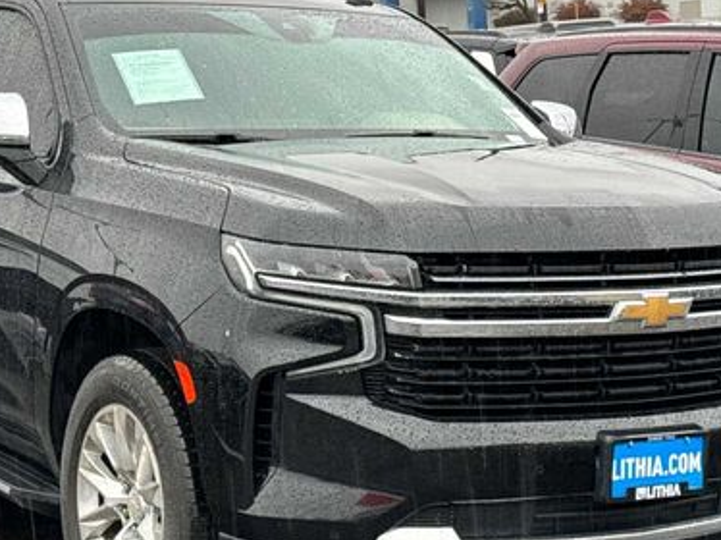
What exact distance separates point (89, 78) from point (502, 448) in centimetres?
196

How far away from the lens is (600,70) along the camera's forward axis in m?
8.42

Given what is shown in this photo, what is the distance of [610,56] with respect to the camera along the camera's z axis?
8391 mm

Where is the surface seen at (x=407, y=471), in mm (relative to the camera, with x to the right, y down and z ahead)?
(117, 498, 4134)

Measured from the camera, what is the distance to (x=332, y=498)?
13.6 ft

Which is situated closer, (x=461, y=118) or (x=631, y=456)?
(x=631, y=456)

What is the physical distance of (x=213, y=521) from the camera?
14.2 feet

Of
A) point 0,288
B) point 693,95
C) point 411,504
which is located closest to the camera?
point 411,504

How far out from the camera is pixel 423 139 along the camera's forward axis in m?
5.48

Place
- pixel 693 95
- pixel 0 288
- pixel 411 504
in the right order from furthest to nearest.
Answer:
pixel 693 95 → pixel 0 288 → pixel 411 504

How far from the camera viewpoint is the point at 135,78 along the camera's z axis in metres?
5.38

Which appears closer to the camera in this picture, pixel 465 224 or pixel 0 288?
pixel 465 224

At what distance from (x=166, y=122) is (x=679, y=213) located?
5.44 ft

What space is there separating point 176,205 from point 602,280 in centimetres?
117

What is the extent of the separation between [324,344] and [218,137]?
1.23m

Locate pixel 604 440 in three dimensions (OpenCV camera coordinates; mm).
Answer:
(617, 432, 4262)

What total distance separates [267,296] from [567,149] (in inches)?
66.2

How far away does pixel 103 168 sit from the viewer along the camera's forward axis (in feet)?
16.3

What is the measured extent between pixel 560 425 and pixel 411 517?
450 mm

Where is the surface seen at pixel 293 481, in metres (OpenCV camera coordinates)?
(-0.17, 0.53, 4.16)

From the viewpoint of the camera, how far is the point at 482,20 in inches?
2381

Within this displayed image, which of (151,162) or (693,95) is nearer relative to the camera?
(151,162)

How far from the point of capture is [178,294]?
4.40 m
